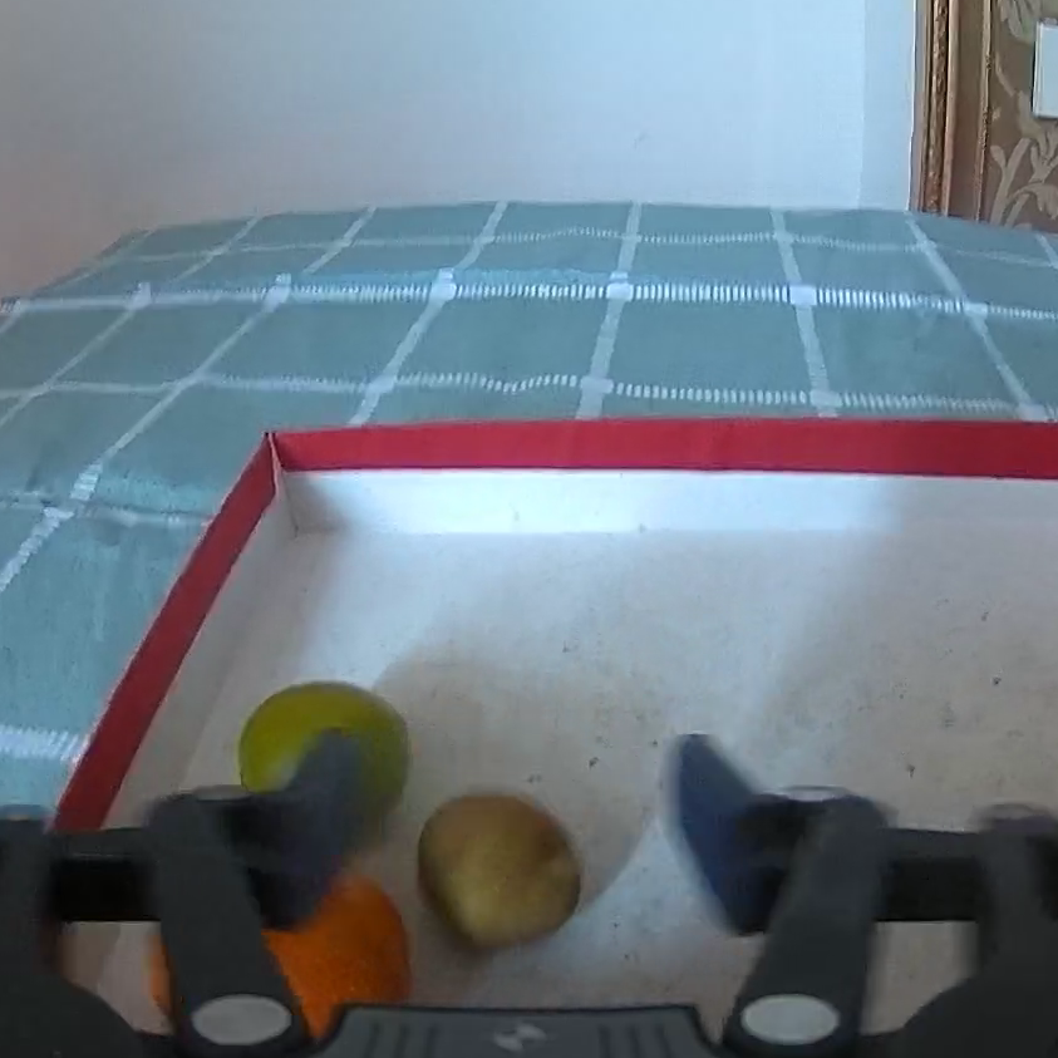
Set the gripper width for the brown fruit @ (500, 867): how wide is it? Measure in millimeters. approximately 29mm
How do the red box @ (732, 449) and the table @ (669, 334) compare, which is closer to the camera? the red box
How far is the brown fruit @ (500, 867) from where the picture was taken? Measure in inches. approximately 6.2in
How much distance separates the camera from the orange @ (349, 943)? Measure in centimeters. approximately 13.5cm
